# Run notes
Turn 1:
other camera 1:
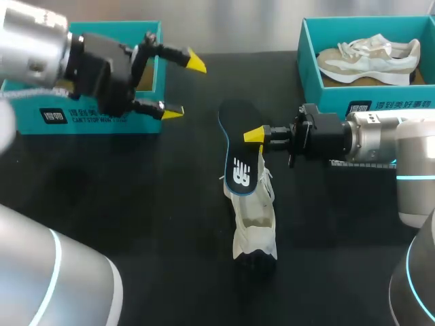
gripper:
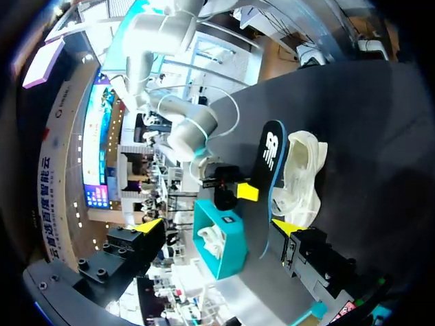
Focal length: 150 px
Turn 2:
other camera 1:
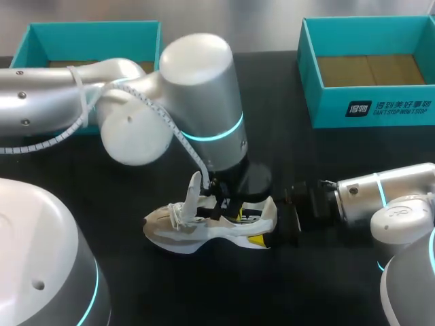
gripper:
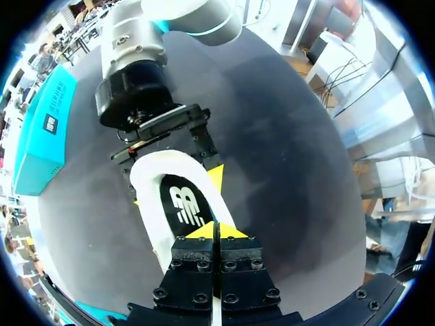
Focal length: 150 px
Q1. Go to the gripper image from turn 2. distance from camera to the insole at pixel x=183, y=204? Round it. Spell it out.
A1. seven inches

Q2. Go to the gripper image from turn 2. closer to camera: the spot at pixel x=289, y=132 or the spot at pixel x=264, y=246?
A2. the spot at pixel x=264, y=246

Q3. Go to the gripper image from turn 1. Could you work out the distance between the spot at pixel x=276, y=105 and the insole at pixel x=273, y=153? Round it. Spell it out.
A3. fifteen inches

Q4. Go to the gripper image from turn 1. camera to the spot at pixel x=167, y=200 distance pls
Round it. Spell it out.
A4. one hundred eighteen inches

